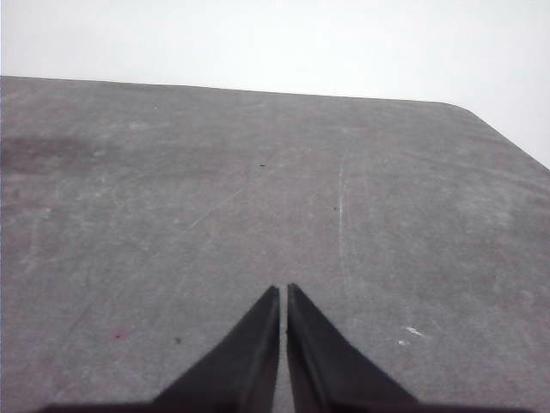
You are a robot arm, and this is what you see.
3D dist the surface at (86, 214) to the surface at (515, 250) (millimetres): 386
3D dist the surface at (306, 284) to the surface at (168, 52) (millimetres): 523
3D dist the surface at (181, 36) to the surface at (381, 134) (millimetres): 363
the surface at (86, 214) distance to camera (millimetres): 346
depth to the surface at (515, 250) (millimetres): 354
